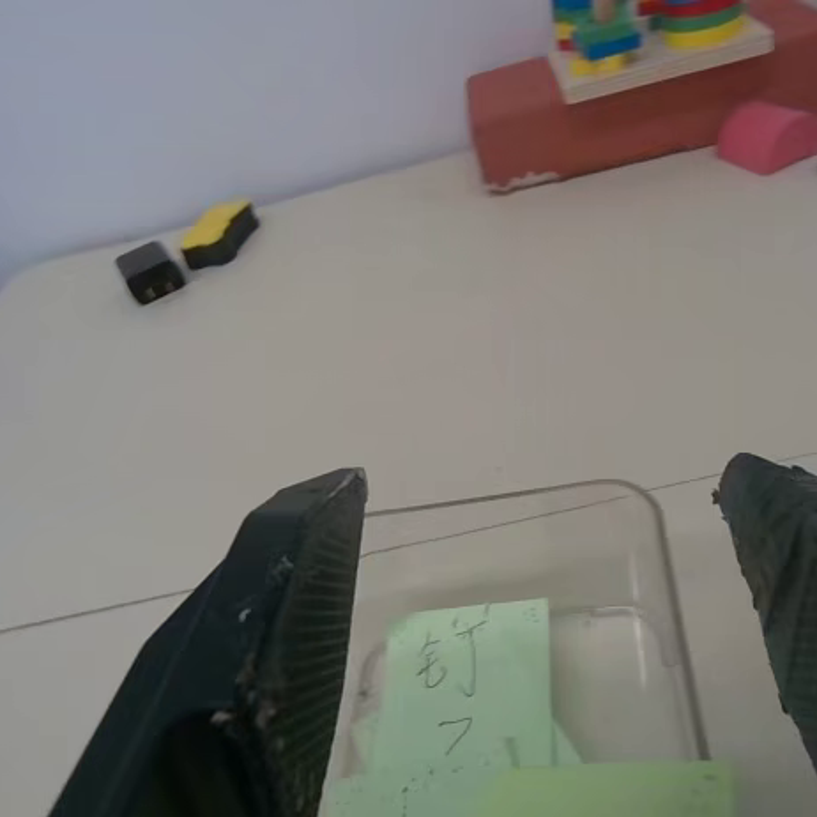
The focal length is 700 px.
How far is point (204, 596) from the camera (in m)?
0.069
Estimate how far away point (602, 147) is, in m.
0.483
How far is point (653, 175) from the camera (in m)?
0.468
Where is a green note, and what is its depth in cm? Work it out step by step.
Location: (465, 690)
Edge pixels: (385, 684), (548, 682)
Apparent size = sqrt((548 - 385)^2 + (684 - 682)^2) = 163 px
Real size ≈ 5.2 cm
Depth = focal length * real size / apparent size = 700 * 5.2 / 163 = 22.3 cm
